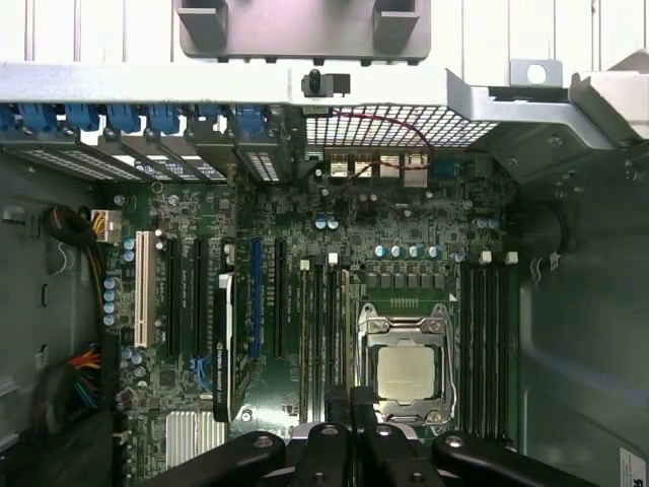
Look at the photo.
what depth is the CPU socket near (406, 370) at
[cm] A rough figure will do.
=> approximately 30 cm
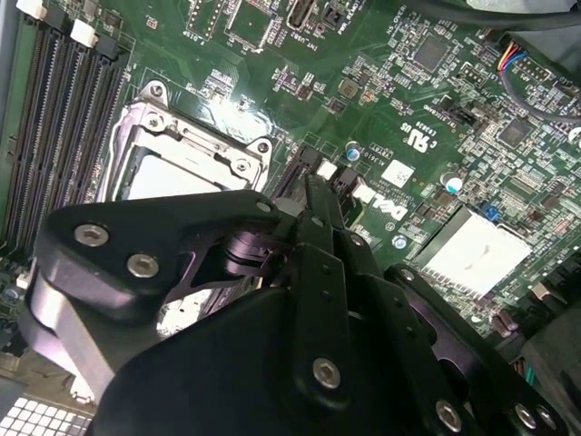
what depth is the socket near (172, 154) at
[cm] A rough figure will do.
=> approximately 18 cm
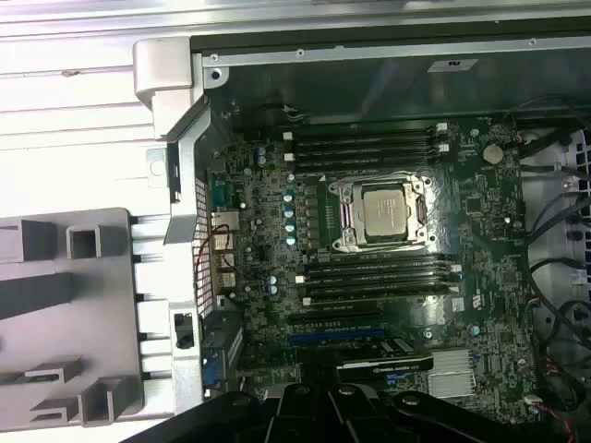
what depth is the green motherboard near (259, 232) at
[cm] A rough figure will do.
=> approximately 36 cm
